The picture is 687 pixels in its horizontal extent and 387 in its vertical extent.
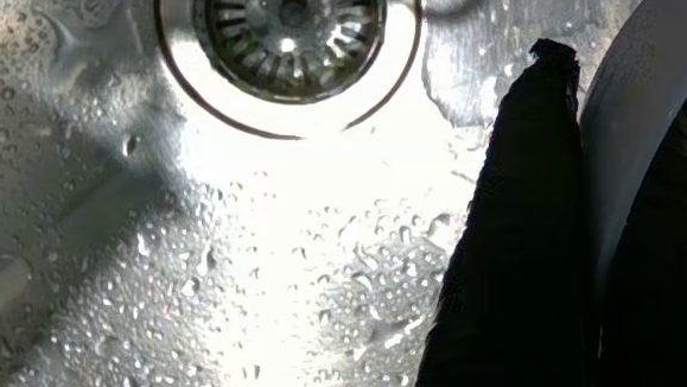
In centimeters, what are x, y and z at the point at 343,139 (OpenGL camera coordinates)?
(0.1, 2.6, -38.1)

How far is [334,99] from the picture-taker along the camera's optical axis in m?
0.37

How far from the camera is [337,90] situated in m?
0.37

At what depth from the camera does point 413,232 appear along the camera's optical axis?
1.304ft

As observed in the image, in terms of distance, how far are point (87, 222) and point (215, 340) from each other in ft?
0.28

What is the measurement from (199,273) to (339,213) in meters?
0.07

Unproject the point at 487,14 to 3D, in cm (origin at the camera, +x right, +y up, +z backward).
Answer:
(6.7, 8.4, -35.5)

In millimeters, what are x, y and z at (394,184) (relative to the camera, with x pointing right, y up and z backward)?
(26, 4, -389)

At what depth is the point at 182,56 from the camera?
1.210ft

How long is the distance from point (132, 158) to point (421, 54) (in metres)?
0.14

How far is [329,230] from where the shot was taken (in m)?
0.40

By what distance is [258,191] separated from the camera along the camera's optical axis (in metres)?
0.39

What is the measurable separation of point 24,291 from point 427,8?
237 mm

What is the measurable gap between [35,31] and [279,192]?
0.13 m

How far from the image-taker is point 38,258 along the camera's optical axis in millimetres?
407

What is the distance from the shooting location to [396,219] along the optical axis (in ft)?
1.30

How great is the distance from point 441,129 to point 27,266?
208 millimetres

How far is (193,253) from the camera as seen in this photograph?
0.41m
